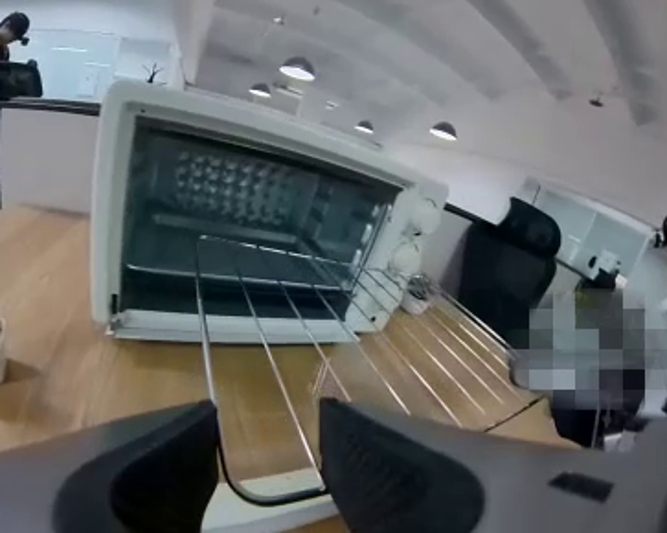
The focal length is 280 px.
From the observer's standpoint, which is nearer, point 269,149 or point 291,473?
point 291,473

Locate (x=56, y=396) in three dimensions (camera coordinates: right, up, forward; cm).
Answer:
(-23.8, -12.0, 15.4)

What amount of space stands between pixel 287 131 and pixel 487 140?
6359mm

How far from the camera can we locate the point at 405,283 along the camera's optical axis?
431mm

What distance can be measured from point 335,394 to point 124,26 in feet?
18.309

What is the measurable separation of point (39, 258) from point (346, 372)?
51.3cm

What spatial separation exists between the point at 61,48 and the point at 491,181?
7.874 metres

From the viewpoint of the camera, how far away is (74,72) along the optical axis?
2622 mm

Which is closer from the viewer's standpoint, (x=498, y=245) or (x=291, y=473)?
(x=291, y=473)

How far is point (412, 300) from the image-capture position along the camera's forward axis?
2.053ft

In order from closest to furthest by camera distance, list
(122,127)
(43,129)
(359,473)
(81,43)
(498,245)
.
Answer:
(359,473) < (122,127) < (43,129) < (498,245) < (81,43)

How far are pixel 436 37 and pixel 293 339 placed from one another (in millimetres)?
5079

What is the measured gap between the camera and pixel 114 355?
8.89 inches

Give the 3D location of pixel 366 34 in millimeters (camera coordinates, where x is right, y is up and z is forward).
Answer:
(718, 3718, 3806)

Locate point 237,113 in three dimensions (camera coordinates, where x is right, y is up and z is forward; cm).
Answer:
(-7.7, 13.5, 21.2)

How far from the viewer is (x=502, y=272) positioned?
1.124 m

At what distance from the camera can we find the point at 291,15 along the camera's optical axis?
137.58 inches

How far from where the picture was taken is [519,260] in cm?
113.6

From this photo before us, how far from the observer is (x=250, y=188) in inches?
19.50

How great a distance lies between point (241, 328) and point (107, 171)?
228 mm

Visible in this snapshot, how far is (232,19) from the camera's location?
3444 millimetres

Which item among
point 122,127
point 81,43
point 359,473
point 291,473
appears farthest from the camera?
point 81,43

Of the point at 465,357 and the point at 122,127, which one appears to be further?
the point at 465,357
